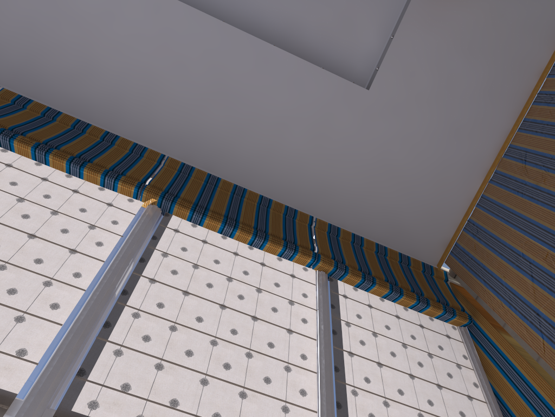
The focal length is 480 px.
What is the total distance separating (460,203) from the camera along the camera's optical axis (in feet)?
16.1

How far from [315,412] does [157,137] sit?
289 centimetres

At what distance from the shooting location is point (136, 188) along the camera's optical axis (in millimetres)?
3786

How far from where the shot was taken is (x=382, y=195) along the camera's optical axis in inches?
190

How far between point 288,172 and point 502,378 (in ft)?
8.36

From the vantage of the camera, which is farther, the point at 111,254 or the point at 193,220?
the point at 111,254

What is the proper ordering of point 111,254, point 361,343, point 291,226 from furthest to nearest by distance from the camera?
point 111,254 → point 291,226 → point 361,343

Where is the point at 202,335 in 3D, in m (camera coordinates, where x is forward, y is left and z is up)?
(3.00, 0.53, -0.76)

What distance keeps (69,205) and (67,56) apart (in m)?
1.62

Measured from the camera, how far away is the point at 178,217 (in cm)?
394

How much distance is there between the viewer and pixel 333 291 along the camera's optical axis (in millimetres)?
4008

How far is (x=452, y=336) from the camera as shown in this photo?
4206 millimetres

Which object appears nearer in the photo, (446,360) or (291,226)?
(446,360)

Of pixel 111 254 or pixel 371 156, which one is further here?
pixel 111 254

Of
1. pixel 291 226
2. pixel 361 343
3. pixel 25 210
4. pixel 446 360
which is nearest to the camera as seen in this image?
pixel 25 210

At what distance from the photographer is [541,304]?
11.4 ft

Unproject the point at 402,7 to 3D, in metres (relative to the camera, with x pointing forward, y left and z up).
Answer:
(4.56, -1.09, 1.95)

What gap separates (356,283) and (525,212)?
1536mm

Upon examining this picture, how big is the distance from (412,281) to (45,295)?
3.14 metres

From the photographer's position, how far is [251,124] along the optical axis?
14.9 feet

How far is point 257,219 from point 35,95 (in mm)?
2315

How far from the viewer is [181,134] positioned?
4542mm

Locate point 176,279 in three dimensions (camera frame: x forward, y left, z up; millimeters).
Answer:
(3318, 769, -453)
